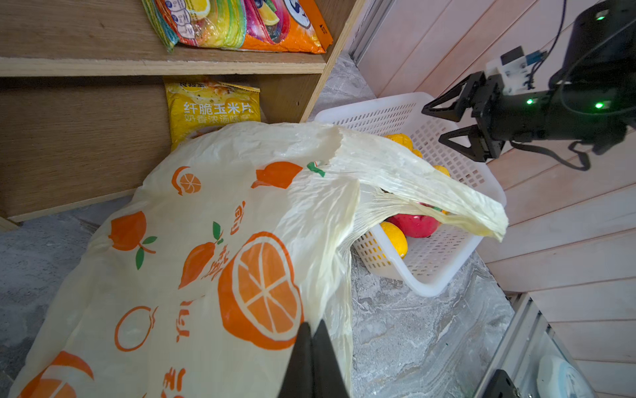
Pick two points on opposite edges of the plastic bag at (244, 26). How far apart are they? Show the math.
Physical span ~ 15.0 cm
Opposite edges: (153, 26), (326, 26)
Span in pixels = 326 - 153 = 173 px
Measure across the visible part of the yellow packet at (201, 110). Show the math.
Physical span ~ 12.2 cm
Opposite edges: (169, 114), (259, 104)
Span in pixels = sqrt((259 - 169)**2 + (114 - 104)**2) = 91 px
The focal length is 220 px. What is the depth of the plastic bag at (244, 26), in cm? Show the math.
Depth = focal length * physical span / span in pixels = 220 * 15.0 / 173 = 19.1 cm
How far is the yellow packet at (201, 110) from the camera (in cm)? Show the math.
Depth = focal length * physical span / span in pixels = 220 * 12.2 / 91 = 29.5 cm
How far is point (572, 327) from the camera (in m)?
0.47
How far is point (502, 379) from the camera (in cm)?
37.7
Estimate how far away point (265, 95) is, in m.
0.35
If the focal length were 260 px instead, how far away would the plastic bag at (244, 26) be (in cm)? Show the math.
Depth = focal length * physical span / span in pixels = 260 * 15.0 / 173 = 22.5 cm
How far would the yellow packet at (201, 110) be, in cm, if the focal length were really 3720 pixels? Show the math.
Depth = focal length * physical span / span in pixels = 3720 * 12.2 / 91 = 498.7 cm
